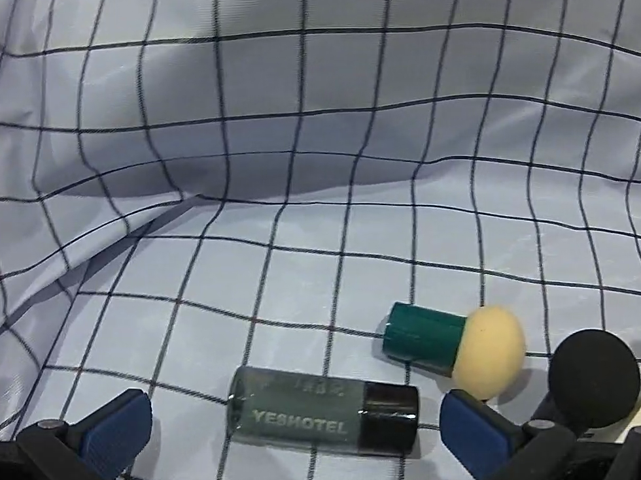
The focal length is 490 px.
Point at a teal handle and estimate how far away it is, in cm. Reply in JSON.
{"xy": [455, 345], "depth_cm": 18.3}
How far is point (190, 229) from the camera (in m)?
0.24
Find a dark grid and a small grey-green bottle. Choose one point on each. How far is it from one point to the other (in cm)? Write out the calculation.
Dark grid: pixel (229, 118), depth ~ 21.3 cm
Small grey-green bottle: pixel (324, 418), depth ~ 16.9 cm
Difference across the image ~ 13.0 cm
Depth difference = 21.3 - 16.9 = 4.4 cm
Straight-line distance = sqrt(difference across the image**2 + depth difference**2) = sqrt(13.0**2 + 4.4**2) = 13.7 cm
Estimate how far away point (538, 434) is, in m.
0.09
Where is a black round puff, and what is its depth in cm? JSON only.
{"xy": [594, 376], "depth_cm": 14.6}
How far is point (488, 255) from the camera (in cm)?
23.4
